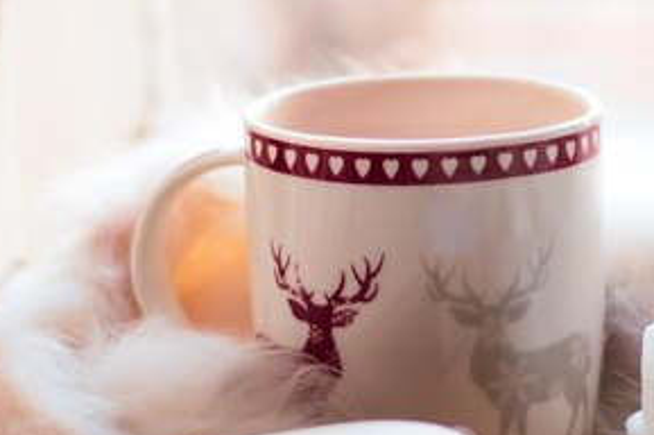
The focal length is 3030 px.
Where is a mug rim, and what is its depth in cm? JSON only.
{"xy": [424, 143], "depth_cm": 71.0}
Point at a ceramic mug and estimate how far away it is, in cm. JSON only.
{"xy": [424, 252], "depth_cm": 71.9}
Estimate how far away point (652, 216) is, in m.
0.776
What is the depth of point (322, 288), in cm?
73.0
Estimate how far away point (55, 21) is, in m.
0.889
